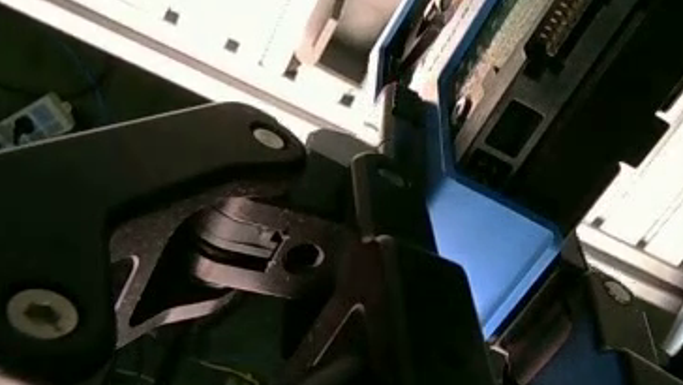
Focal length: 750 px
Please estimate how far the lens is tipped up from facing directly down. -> about 30°
